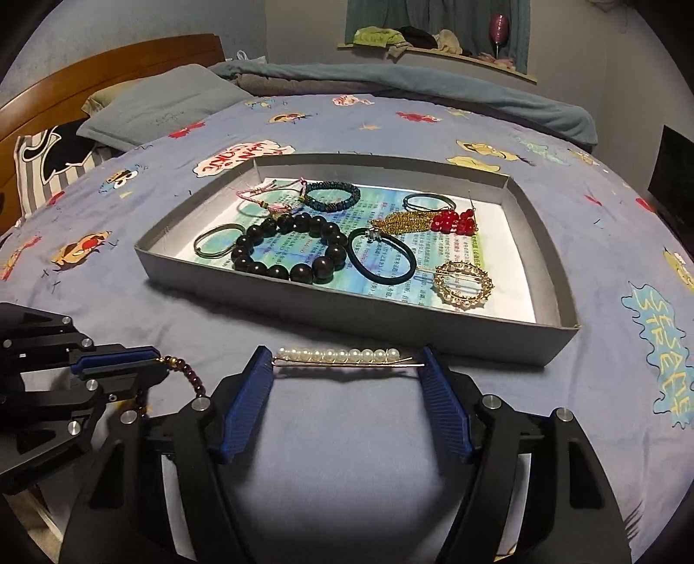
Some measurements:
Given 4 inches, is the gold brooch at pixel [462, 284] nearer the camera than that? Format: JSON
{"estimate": false}
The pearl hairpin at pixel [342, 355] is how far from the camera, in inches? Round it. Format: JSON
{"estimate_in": 5}
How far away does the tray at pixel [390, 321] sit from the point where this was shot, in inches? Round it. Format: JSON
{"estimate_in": 5}
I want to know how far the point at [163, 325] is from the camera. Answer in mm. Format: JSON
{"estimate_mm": 147}
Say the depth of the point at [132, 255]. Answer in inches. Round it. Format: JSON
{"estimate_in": 8}
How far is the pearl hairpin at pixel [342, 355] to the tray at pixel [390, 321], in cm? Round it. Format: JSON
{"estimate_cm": 3}
